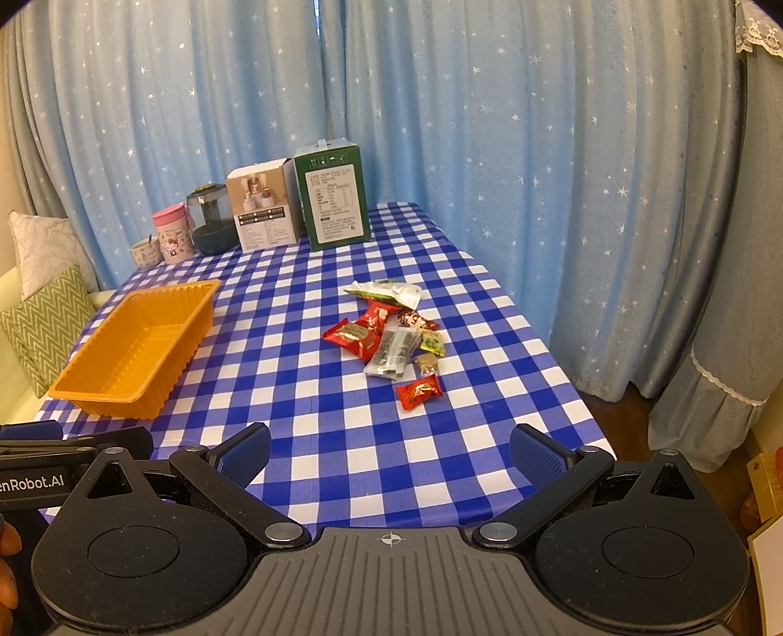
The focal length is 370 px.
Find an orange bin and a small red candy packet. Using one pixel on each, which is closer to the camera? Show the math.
Orange bin: pixel (126, 372), depth ≈ 47.7 cm
Small red candy packet: pixel (414, 394), depth ≈ 38.2 cm
Depths: 38.2 < 47.7
Closer to the camera: small red candy packet
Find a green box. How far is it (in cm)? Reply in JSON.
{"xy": [330, 177], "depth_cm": 65.8}
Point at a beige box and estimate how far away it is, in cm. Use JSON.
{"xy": [264, 202], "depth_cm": 73.9}
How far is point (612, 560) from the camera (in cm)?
4.3
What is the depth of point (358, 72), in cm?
77.1
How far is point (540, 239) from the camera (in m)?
1.054
